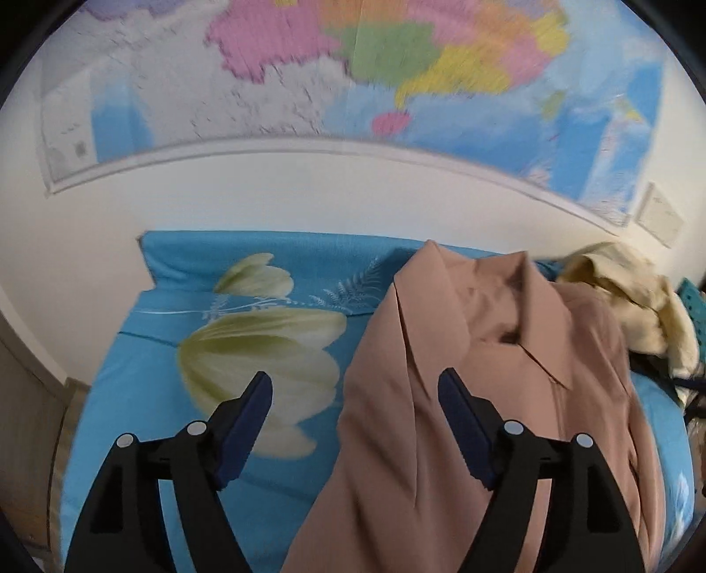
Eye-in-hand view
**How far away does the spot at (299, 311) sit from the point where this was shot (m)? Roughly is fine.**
0.28 m.

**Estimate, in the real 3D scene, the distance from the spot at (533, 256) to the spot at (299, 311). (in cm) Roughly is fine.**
32 cm.

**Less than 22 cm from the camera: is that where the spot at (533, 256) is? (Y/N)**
N.

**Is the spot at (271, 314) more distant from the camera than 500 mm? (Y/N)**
N.

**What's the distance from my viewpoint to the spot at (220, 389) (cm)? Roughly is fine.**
21 cm.

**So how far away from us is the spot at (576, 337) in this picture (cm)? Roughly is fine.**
25 cm.

